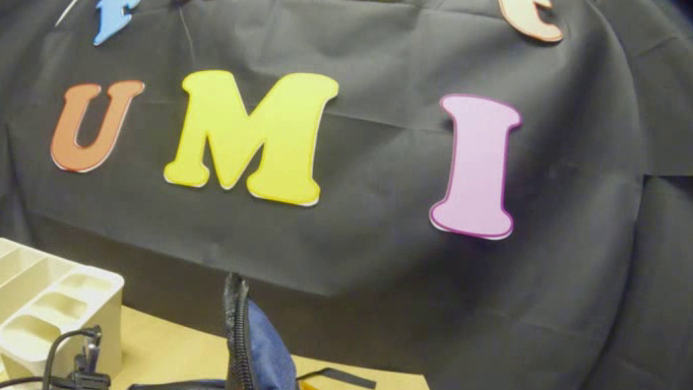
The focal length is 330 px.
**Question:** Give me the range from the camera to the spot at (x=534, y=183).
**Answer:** The depth at the spot at (x=534, y=183) is 55.5 cm.

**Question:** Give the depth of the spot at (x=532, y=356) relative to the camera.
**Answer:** Relative to the camera, the spot at (x=532, y=356) sits at a depth of 51.4 cm.

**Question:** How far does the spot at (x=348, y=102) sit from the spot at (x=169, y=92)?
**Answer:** The actual distance between the spot at (x=169, y=92) and the spot at (x=348, y=102) is close to 42.4 cm.

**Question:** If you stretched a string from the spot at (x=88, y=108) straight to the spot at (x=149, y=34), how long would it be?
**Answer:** The estimated distance from the spot at (x=149, y=34) to the spot at (x=88, y=108) is 29.9 cm.

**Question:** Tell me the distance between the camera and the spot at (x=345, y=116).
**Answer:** From the viewpoint of this photo, the spot at (x=345, y=116) is 63.0 cm away.

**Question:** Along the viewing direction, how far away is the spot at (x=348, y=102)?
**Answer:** The estimated depth of the spot at (x=348, y=102) from the camera is 63.3 cm.

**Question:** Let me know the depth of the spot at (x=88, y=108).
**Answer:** The range from the camera to the spot at (x=88, y=108) is 66.4 cm.

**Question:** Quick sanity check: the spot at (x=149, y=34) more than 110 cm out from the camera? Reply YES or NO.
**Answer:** NO.

